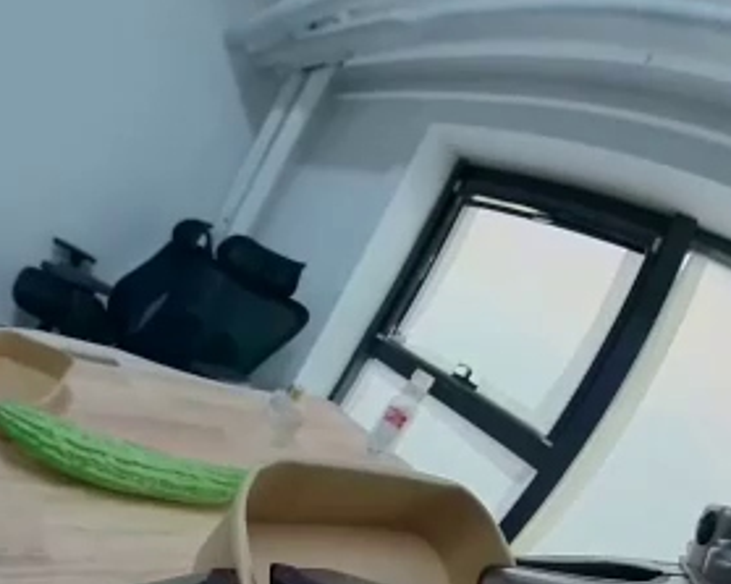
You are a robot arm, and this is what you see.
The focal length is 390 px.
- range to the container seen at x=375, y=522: 0.17m.
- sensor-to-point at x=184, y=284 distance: 1.42m.
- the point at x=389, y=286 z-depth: 1.74m.
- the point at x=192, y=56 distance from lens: 1.83m.
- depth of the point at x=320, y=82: 1.89m.
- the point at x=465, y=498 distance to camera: 0.18m.
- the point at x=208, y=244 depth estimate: 1.78m.
